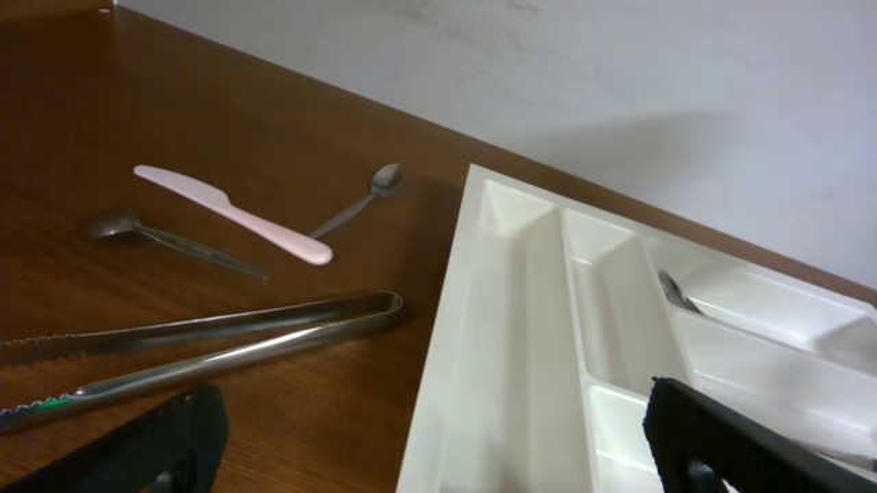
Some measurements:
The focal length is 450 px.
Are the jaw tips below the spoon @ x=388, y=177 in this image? Yes.
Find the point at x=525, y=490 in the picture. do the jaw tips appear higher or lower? Higher.
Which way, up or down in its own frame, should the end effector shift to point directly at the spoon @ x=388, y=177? Down.
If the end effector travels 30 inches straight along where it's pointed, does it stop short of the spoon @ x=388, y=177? No.
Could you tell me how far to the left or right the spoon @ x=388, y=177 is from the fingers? 2.1 inches left.
